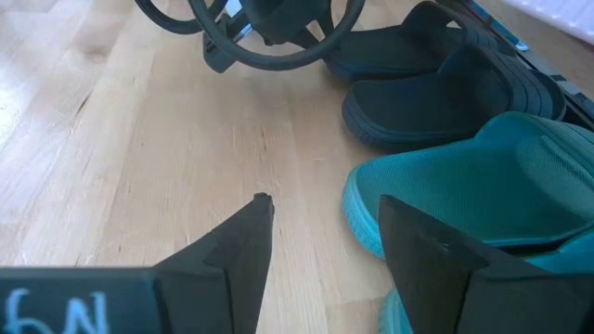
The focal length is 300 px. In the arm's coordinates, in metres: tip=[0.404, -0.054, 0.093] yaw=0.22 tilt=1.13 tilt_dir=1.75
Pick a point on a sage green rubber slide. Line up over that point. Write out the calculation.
Sage green rubber slide: at (502, 184)
Spot straight below the gripper: (299, 308)
Gap right in the image ~ 0.154 m
Gap up in the image ~ 0.087 m
Image right, in the arm's axes = (cos(yaw), sin(yaw)) = (cos(0.22), sin(0.22)) = (0.976, 0.218)
Image up, in the arm's axes = (-sin(yaw), cos(yaw)) = (-0.218, 0.976)
Move = gap right * image right + gap up * image up = 0.154 * (0.976, 0.218) + 0.087 * (-0.218, 0.976) = (0.131, 0.118) m
Goal = tip + move = (0.404, -0.054) + (0.131, 0.118) = (0.535, 0.064) m
Distance to move = sqrt(0.131**2 + 0.118**2) = 0.176 m
Lined up to begin with (within 0.02 m)? 0.176 >= 0.02, so no
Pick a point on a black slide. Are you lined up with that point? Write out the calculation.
Black slide: at (428, 110)
Spot straight below the gripper: (299, 308)
Gap right in the image ~ 0.111 m
Gap up in the image ~ 0.157 m
Image right, in the arm's axes = (cos(yaw), sin(yaw)) = (cos(0.22), sin(0.22)) = (0.976, 0.218)
Image up, in the arm's axes = (-sin(yaw), cos(yaw)) = (-0.218, 0.976)
Move = gap right * image right + gap up * image up = 0.111 * (0.976, 0.218) + 0.157 * (-0.218, 0.976) = (0.074, 0.177) m
Goal = tip + move = (0.404, -0.054) + (0.074, 0.177) = (0.478, 0.123) m
Distance to move = sqrt(0.074**2 + 0.177**2) = 0.192 m
Lined up (within 0.02 m)? 0.192 >= 0.02, so no
